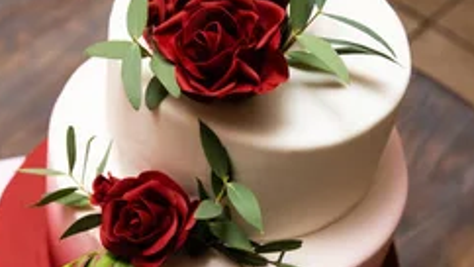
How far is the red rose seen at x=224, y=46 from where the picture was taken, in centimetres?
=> The camera is 88.5cm from the red rose seen at x=224, y=46.
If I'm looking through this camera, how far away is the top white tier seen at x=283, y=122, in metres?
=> Depth: 0.915m.
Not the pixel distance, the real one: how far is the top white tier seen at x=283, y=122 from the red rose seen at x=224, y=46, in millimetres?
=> They're about 58mm apart.
